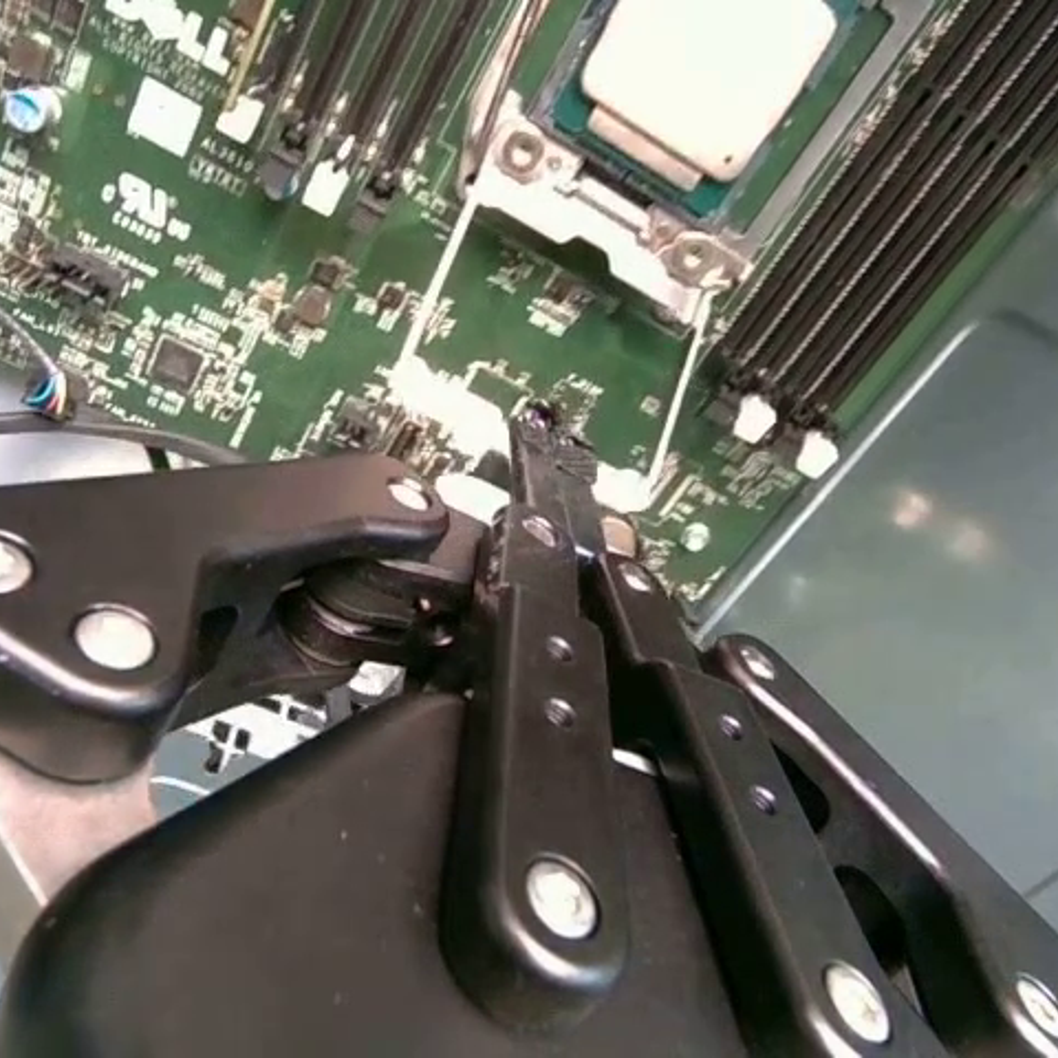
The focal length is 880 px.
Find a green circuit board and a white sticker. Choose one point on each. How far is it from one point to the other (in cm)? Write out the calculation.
Green circuit board: pixel (225, 347), depth ≈ 21.7 cm
White sticker: pixel (162, 115), depth ≈ 18.9 cm
Offset in the image plane ≈ 4.6 cm
Depth offset = 21.7 - 18.9 = 2.8 cm
Distance = √(offset in the image plane² + depth offset²) = √(4.6² + 2.8²) = 5.4 cm
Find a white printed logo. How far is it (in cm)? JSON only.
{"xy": [168, 31], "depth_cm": 18.1}
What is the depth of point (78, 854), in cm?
6.3
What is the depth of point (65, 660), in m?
0.065
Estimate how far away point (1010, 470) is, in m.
0.184
